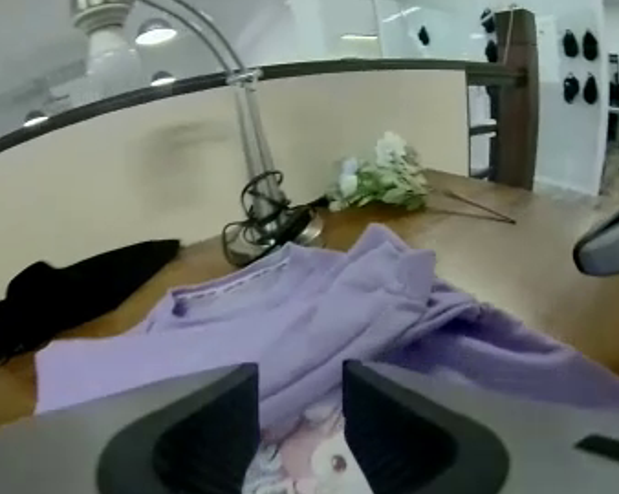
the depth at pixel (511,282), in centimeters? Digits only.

26.2

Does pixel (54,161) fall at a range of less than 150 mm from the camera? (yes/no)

No

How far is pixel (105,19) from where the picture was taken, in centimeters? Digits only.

15.8

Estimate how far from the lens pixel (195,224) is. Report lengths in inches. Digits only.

18.0

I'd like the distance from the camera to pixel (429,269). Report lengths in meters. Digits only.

0.250

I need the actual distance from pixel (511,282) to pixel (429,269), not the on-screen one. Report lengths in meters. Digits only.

0.107

